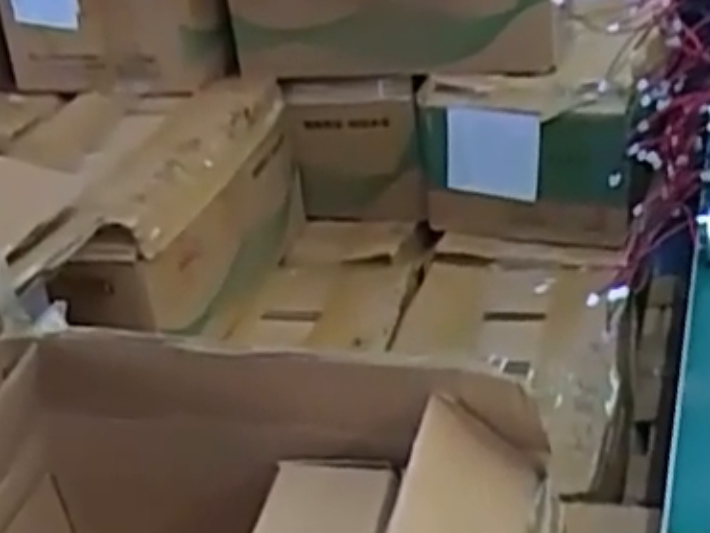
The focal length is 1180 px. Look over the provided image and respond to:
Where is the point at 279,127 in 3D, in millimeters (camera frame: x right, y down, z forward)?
(-82, -152, 1296)

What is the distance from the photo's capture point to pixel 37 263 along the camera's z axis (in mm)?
894

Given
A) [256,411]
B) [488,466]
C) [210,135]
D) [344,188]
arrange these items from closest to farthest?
1. [488,466]
2. [256,411]
3. [210,135]
4. [344,188]

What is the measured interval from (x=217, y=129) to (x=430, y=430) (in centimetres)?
63.1

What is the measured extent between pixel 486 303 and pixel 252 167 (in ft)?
0.922

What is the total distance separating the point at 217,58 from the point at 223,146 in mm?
159

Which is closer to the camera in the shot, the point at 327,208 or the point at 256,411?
the point at 256,411

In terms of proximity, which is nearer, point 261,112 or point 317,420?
point 317,420

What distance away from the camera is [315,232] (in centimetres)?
140.7

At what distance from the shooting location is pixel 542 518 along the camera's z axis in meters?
0.660

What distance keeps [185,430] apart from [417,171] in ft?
2.035

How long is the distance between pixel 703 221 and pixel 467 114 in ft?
1.861

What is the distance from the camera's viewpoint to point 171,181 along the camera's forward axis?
1090 mm

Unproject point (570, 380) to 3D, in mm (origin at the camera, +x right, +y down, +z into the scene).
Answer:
(203, 107, 1095)

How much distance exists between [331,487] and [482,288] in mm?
549

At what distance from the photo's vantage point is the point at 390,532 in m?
0.605

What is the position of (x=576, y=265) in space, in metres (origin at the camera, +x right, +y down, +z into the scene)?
(0.239, -0.001, 1.259)

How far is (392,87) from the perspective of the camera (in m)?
1.299

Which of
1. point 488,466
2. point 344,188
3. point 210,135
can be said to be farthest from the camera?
point 344,188

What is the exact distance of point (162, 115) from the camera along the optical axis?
1.280 meters

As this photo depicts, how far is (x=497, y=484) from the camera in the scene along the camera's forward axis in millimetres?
654

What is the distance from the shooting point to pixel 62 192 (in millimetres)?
929

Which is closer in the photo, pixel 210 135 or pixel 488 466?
pixel 488 466
